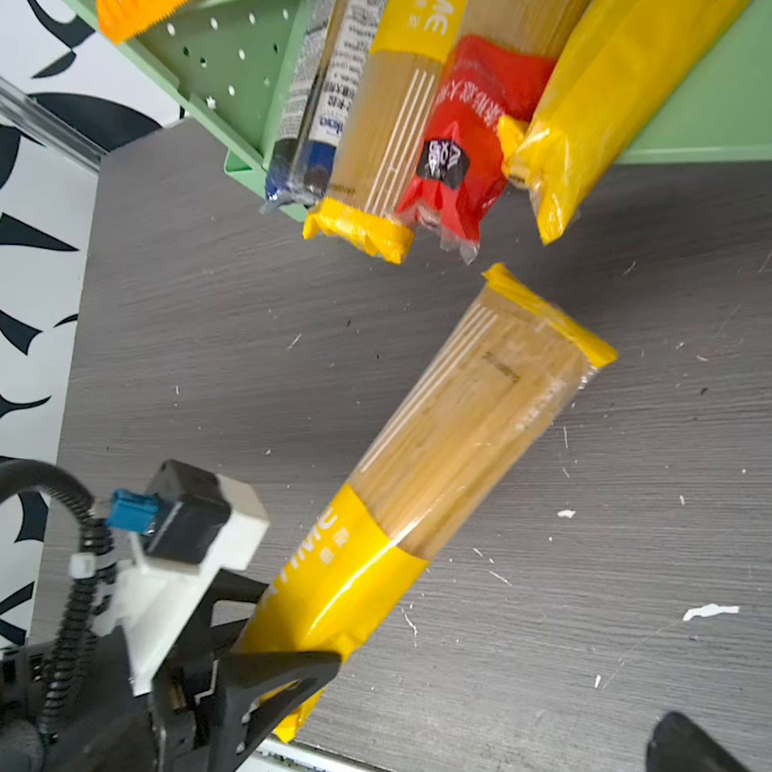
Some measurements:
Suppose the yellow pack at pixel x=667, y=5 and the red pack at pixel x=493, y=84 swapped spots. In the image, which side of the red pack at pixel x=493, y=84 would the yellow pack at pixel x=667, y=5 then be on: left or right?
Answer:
Left.
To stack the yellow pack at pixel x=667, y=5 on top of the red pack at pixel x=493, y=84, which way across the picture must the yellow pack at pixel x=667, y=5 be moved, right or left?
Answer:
Left.
